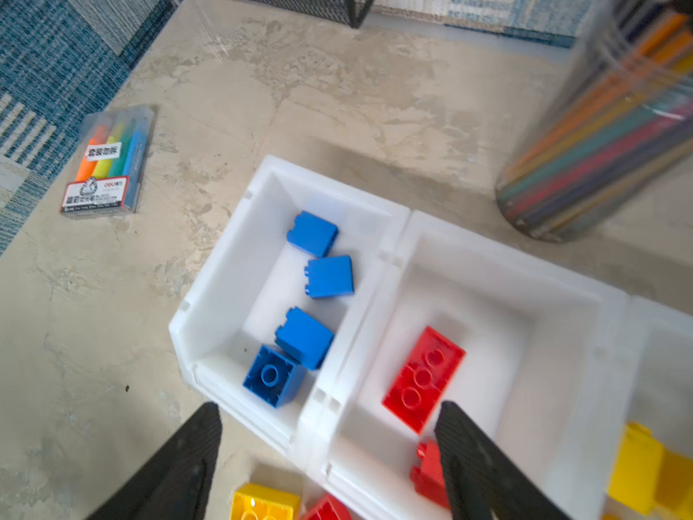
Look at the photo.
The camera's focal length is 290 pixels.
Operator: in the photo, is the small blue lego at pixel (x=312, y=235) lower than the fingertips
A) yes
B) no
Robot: B) no
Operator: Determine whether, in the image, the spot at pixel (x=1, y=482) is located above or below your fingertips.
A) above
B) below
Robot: B) below
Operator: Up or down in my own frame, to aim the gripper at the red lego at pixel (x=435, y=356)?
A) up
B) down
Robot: B) down
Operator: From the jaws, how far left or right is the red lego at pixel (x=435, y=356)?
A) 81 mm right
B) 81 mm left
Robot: A) 81 mm right
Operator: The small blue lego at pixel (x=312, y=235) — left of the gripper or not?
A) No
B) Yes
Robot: B) Yes
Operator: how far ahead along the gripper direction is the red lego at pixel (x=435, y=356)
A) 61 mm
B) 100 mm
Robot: B) 100 mm
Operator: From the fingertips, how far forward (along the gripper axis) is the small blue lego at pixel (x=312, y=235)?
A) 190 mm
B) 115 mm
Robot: A) 190 mm
